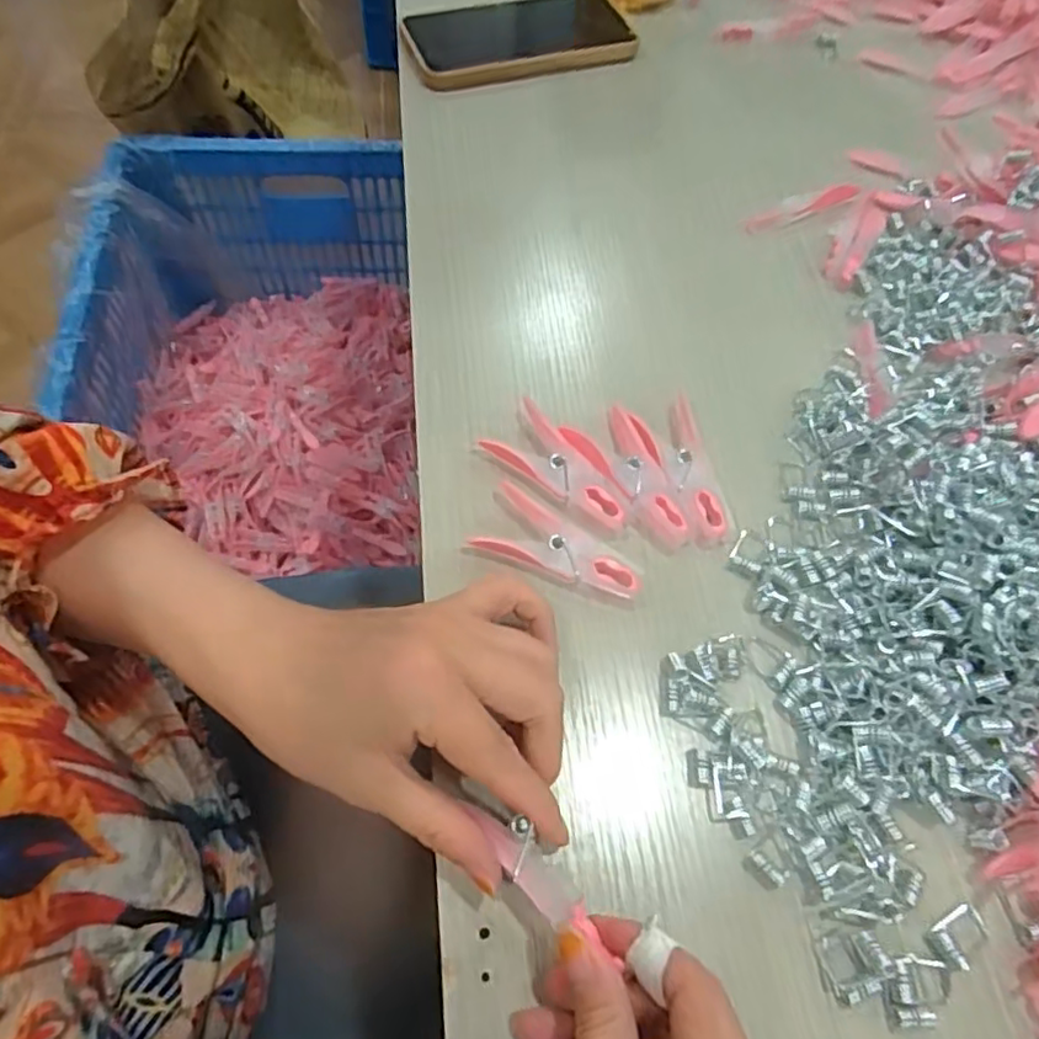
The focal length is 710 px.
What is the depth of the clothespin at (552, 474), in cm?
33.8
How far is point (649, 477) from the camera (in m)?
0.33
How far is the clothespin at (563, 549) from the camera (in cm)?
32.2
